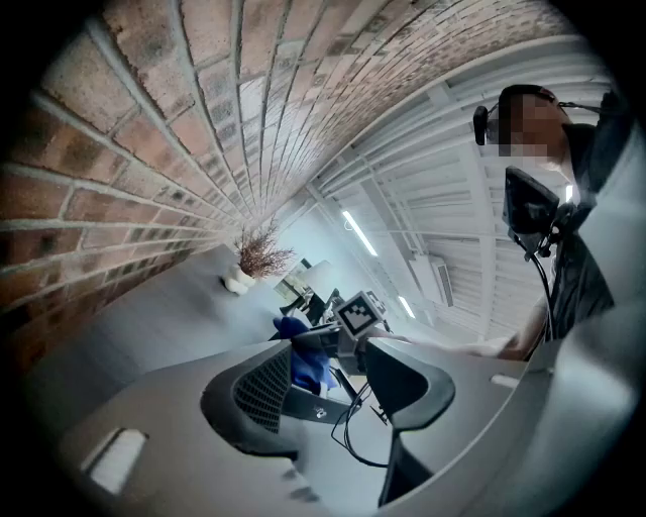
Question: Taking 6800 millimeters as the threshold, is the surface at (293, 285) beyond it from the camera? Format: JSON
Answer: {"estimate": false}

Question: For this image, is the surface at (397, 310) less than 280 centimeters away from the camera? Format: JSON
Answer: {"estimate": false}

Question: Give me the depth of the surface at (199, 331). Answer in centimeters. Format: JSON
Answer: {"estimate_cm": 21.9}

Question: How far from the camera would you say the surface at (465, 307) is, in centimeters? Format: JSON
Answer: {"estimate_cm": 271.1}

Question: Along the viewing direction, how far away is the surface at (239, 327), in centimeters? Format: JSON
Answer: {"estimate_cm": 34.8}

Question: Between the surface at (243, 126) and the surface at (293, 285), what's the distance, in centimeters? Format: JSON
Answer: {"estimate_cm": 403.9}

